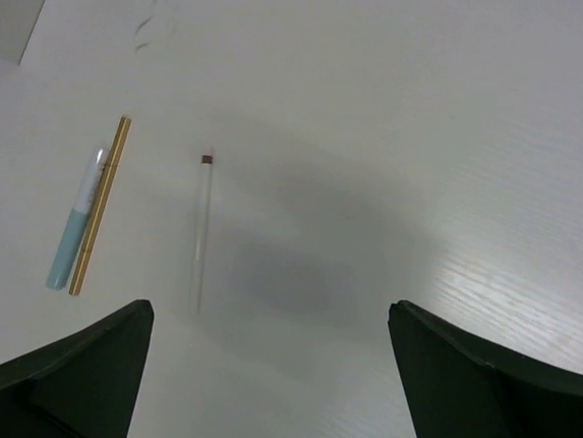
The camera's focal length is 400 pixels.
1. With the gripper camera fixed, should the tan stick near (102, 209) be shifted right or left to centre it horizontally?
right
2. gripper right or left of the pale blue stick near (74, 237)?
right
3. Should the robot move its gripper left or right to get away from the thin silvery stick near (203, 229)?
right
